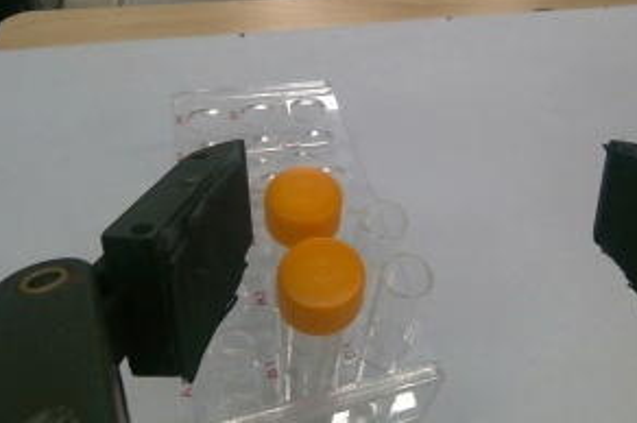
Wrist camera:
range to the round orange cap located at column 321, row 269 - 11.1 cm
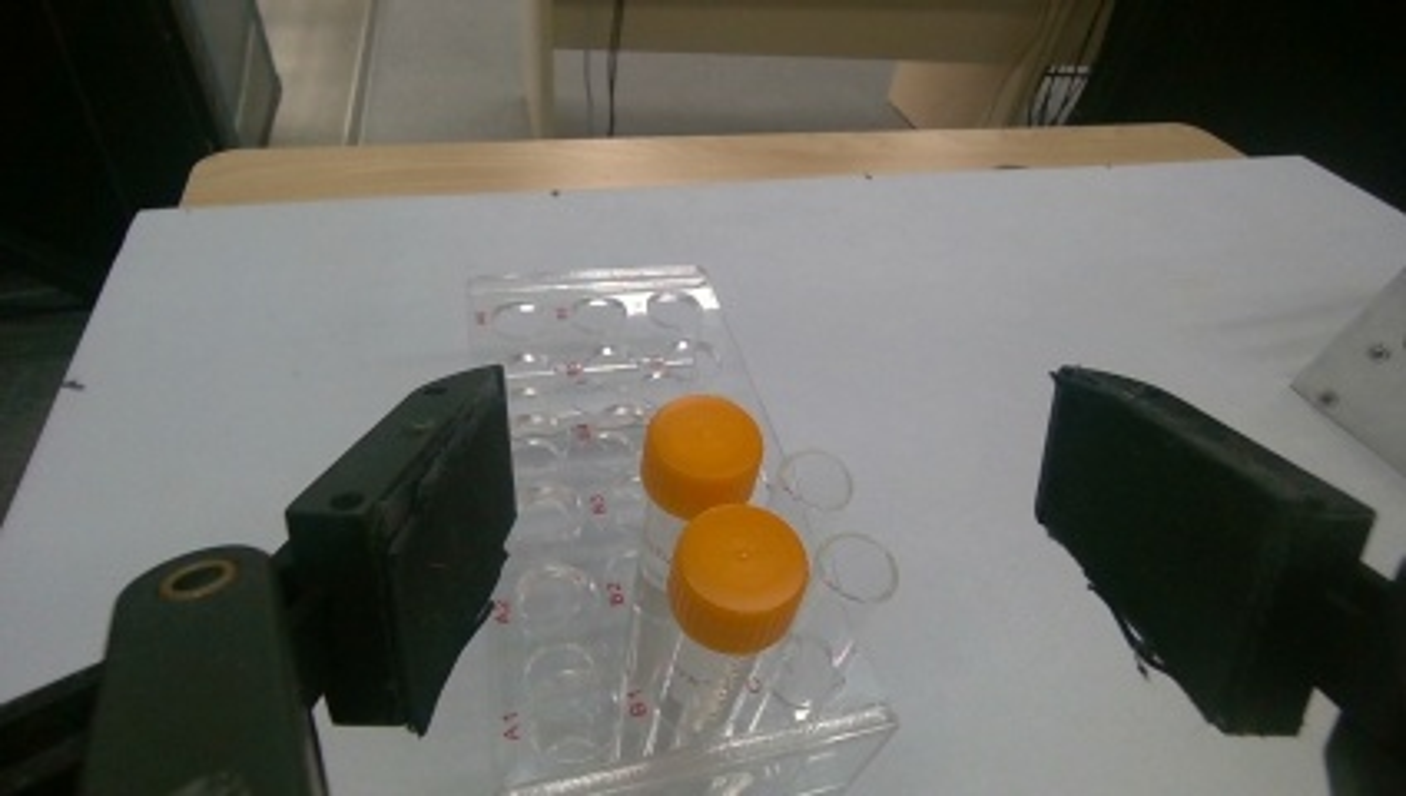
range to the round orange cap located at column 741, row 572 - 10.8 cm
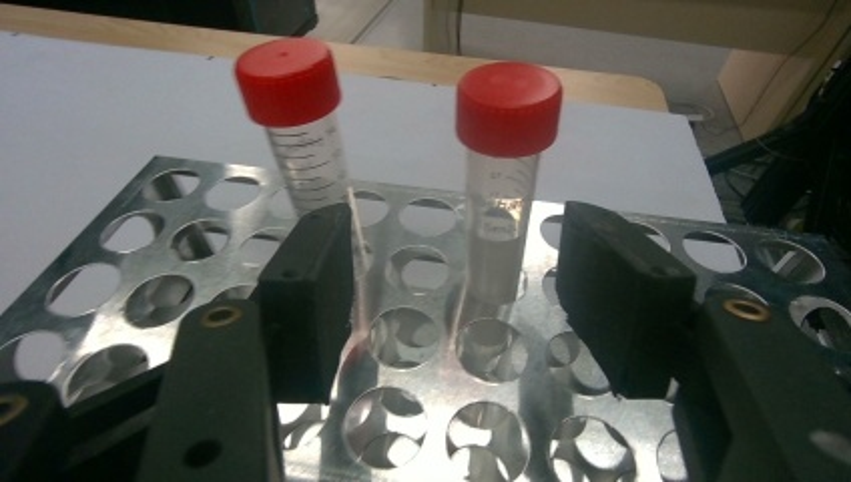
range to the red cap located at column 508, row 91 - 8.4 cm
